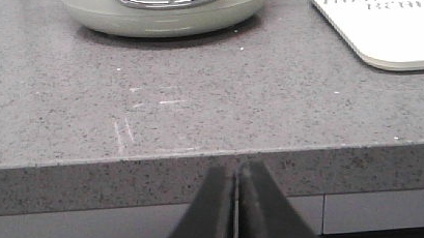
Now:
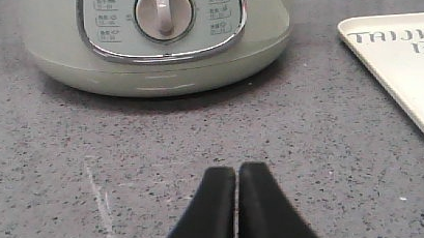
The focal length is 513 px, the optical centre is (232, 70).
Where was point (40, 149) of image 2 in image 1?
[79, 69]
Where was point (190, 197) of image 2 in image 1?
[188, 93]
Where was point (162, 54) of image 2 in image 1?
[167, 1]
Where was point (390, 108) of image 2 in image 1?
[340, 44]
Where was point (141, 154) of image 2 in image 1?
[153, 72]
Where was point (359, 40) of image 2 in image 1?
[325, 2]
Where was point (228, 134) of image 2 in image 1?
[217, 60]
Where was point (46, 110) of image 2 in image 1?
[79, 47]
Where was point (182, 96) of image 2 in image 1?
[183, 39]
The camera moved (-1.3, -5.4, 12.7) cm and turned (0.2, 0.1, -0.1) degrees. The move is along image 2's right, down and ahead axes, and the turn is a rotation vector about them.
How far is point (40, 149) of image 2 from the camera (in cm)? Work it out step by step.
In image 1: (79, 69)
Lens distortion: small
With the camera's turn undone = (79, 69) rotated by (-0.2, -0.1, 0.1) degrees = (78, 71)
Disparity in y = 71 - 149 = -78 px
Pixels from centre = 71 - 70 = 1 px
Depth = (focal length * move down - pixels from centre * move ahead) / disparity = (513 * (-5.4) - 1 * 12.7) / (-78) = (-2770.2 - 12.7) / (-78) = -2782.9 / (-78) = 35.7 cm
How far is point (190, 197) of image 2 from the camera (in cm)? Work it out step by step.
In image 1: (188, 93)
Lens distortion: small
With the camera's turn undone = (188, 93) rotated by (-0.2, -0.1, 0.1) degrees = (187, 95)
Disparity in y = 95 - 197 = -102 px
Pixels from centre = 95 - 70 = 25 px
Depth = (focal length * move down - pixels from centre * move ahead) / disparity = (513 * (-5.4) - 25 * 12.7) / (-102) = (-2770.2 - 317.5) / (-102) = -3087.7 / (-102) = 30.3 cm
